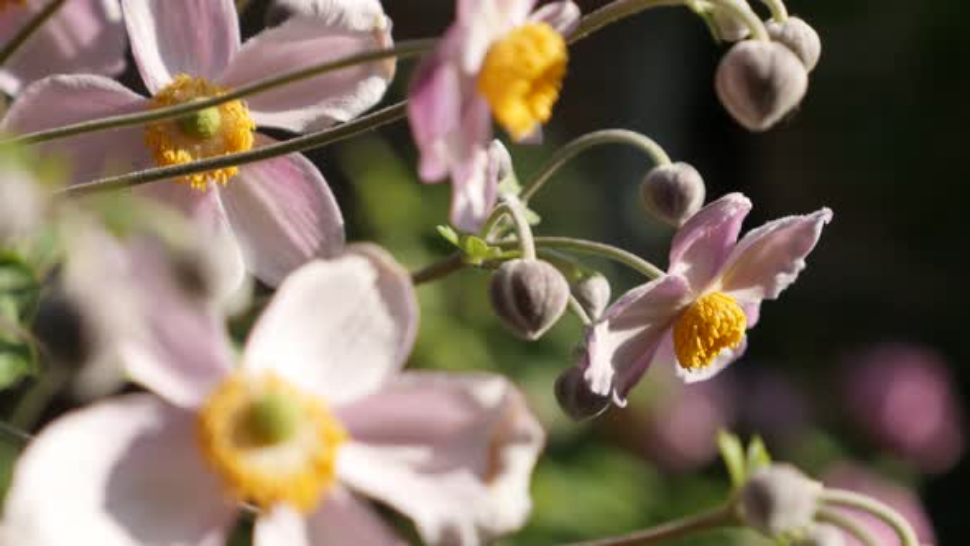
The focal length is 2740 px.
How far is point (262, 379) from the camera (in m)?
0.349
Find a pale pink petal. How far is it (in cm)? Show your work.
Position in the image: (309, 51)
Endpoints: (224, 84), (390, 35)
Apparent size = √((390 - 224)² + (84 - 35)²) = 173 px
True size ≈ 2.6 cm
Distance from the camera = focal length · true size / apparent size = 2740 · 2.6 / 173 = 41.2 cm
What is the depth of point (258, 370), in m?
0.348
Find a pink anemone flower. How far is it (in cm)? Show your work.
Position in the image: (697, 296)
Endpoints: (589, 385), (829, 211)
Apparent size = √((829 - 589)² + (385 - 211)²) = 296 px
True size ≈ 4.6 cm
Distance from the camera = focal length · true size / apparent size = 2740 · 4.6 / 296 = 42.6 cm
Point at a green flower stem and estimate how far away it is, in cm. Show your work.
Position in the image: (245, 155)
Endpoints: (61, 194), (403, 115)
Apparent size = √((403 - 61)² + (194 - 115)²) = 351 px
True size ≈ 4.7 cm
Distance from the camera = focal length · true size / apparent size = 2740 · 4.7 / 351 = 36.7 cm
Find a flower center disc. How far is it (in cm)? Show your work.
Position in the image: (270, 441)
Endpoints: (209, 398), (331, 484)
Apparent size = √((331 - 209)² + (484 - 398)²) = 149 px
True size ≈ 1.9 cm
Distance from the camera = focal length · true size / apparent size = 2740 · 1.9 / 149 = 34.9 cm
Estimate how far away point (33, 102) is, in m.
0.388
